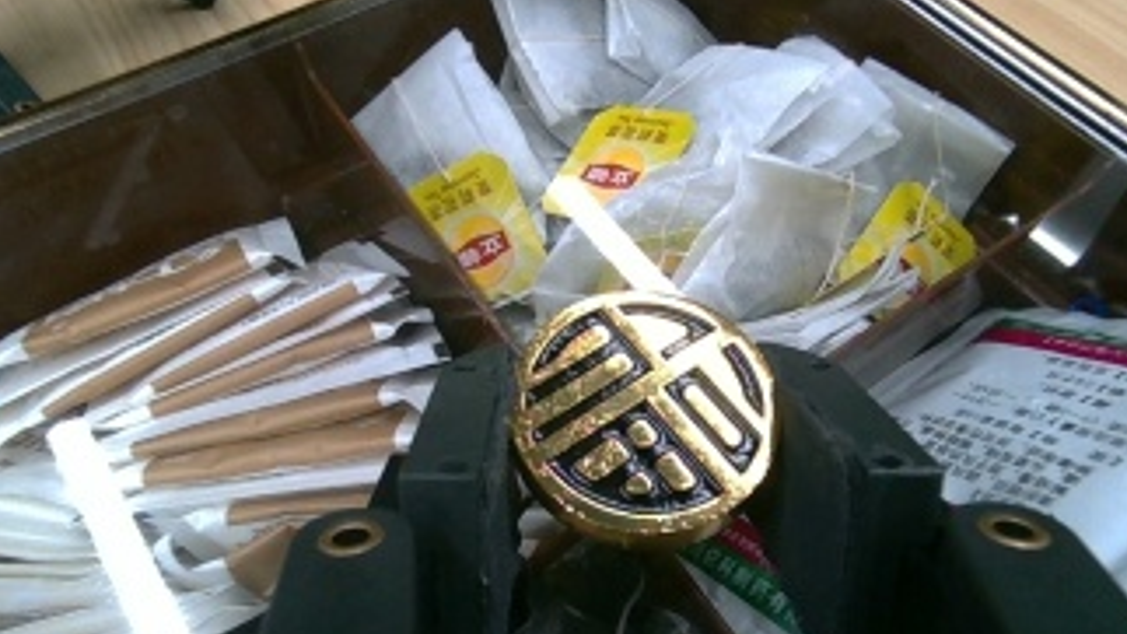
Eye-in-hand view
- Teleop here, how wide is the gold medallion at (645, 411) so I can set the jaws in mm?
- 29 mm
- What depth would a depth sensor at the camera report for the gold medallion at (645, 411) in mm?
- 86 mm
